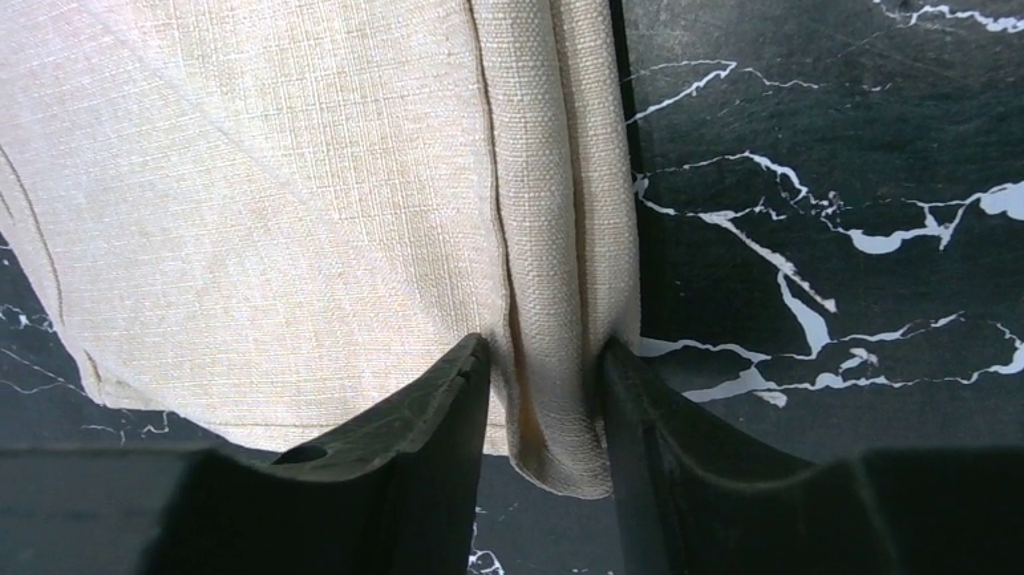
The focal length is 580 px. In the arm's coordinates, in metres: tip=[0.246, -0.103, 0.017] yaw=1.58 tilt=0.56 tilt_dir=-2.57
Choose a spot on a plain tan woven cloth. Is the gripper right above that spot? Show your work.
Plain tan woven cloth: pixel (315, 169)
Where the gripper would land: (543, 345)
Error right in the picture ≈ -0.064 m
Error up in the picture ≈ 0.042 m
Picture right, in the arm's axes = (cos(yaw), sin(yaw)) = (cos(1.58), sin(1.58)) = (-0.009, 1.000)
Picture up, in the arm's axes = (-sin(yaw), cos(yaw)) = (-1.000, -0.009)
Move = error right · picture right + error up · picture up = -0.064 · (-0.009, 1.000) + 0.042 · (-1.000, -0.009) = (-0.041, -0.064) m
New position = tip + move = (0.246, -0.103) + (-0.041, -0.064) = (0.205, -0.167) m
Distance to move = √((-0.041)² + (-0.064)²) = 0.076 m
Lined up (within 0.02 m)? 0.076 ≥ 0.02, so no
